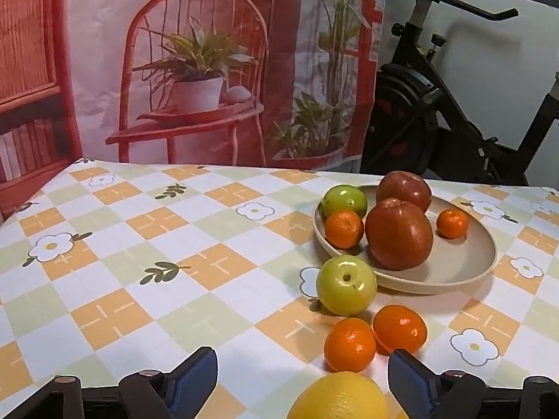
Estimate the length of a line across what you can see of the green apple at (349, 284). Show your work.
Real size ≈ 4.6 cm
Edges: (316, 291), (376, 279)
Apparent size = √((376 - 316)² + (291 - 279)²) = 61 px
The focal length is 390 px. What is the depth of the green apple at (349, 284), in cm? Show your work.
Distance = focal length × real size / apparent size = 390 × 4.6 / 61 = 29.4 cm
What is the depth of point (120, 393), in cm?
8.8
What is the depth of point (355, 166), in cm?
145.1
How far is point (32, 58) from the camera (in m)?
0.53
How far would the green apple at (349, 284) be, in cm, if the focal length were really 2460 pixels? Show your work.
Distance = focal length × real size / apparent size = 2460 × 4.6 / 61 = 185.5 cm
